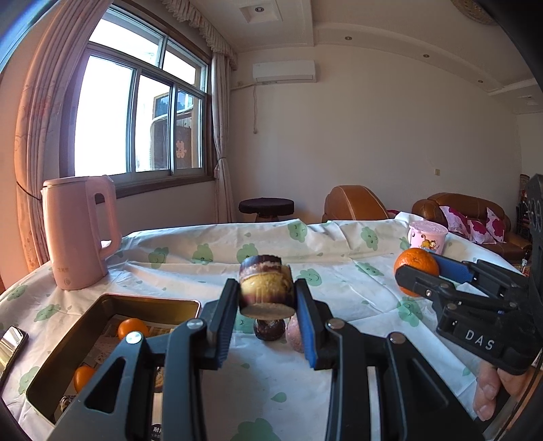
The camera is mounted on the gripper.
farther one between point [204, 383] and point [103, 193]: point [103, 193]
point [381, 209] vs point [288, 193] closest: point [381, 209]
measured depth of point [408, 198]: 7 ft
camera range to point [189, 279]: 1 ft
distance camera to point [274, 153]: 8 ft
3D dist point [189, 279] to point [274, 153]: 8 ft
